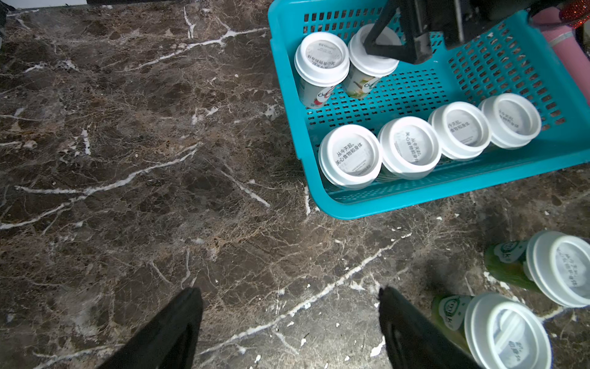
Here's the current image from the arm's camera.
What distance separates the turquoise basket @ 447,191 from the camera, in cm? Close to 20 centimetres.
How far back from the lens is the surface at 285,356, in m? I'd estimate 0.24 metres.
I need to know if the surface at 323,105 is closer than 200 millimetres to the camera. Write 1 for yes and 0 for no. 0
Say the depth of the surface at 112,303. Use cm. Its depth is about 24 centimetres.
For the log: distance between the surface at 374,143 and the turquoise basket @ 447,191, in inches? Just about 3 inches.
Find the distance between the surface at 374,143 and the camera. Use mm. 233 millimetres, roughly.
